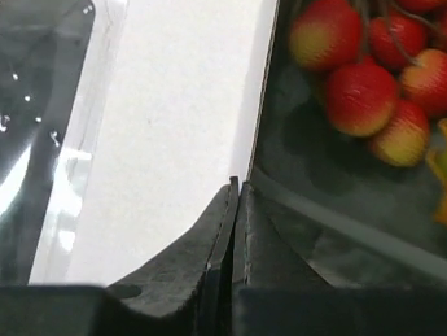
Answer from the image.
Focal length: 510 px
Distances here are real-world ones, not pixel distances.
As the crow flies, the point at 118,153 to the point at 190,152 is 3 cm.
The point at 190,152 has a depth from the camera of 20 cm.
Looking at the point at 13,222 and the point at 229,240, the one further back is the point at 13,222.
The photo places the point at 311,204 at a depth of 23 cm.
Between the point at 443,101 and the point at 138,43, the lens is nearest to the point at 138,43.
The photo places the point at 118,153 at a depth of 21 cm.
